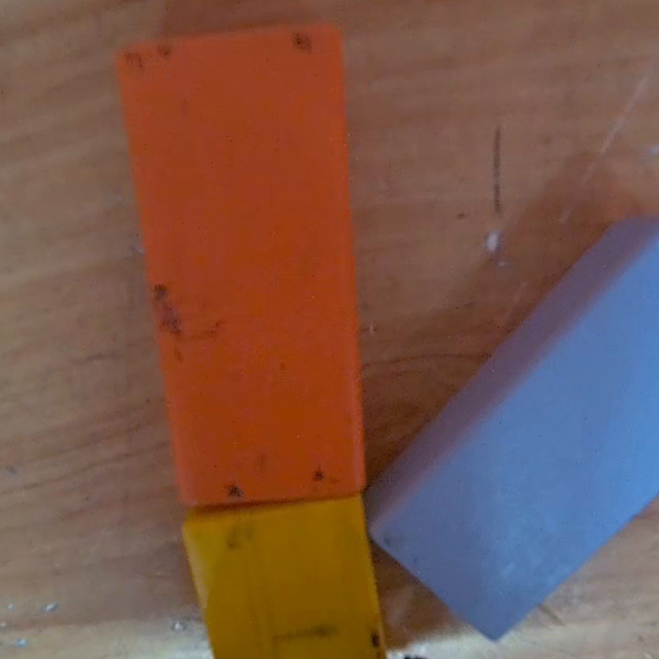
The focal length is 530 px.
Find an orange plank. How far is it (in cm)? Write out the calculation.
Pixel: (232, 100)
Endpoints: (148, 273), (352, 259)
Apparent span = √((352 − 148)² + (273 − 259)²) = 204 px
Physical span ≈ 2.9 cm
Distance from the camera = focal length × physical span / apparent span = 530 × 2.9 / 204 = 7.5 cm
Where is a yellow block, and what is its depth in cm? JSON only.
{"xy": [279, 564], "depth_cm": 8.5}
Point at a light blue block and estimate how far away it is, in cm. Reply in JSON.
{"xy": [647, 353], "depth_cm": 7.5}
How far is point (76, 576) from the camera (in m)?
0.10
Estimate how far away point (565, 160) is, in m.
0.08
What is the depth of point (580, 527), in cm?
8.2
